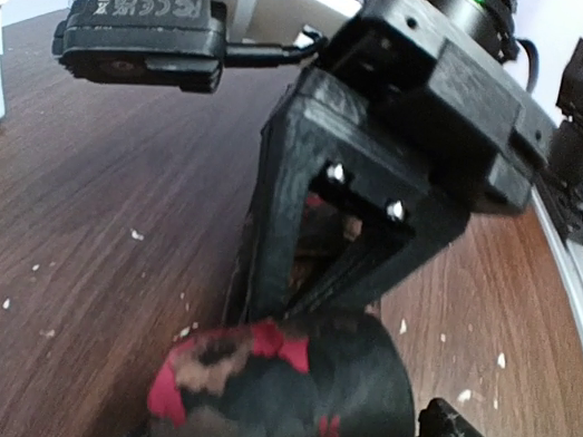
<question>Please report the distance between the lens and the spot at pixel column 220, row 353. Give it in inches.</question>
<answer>Estimated at 2.9 inches.</answer>
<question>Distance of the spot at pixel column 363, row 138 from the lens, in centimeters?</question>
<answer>9.6 centimeters, roughly.</answer>
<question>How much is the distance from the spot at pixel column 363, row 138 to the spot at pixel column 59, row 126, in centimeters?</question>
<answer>22.0 centimeters or so.</answer>
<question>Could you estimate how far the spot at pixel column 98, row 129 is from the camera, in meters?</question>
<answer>The depth is 0.224 meters.</answer>
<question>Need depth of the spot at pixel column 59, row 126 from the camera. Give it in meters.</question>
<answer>0.219 meters from the camera.</answer>
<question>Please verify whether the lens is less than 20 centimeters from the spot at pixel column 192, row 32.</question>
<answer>Yes.</answer>
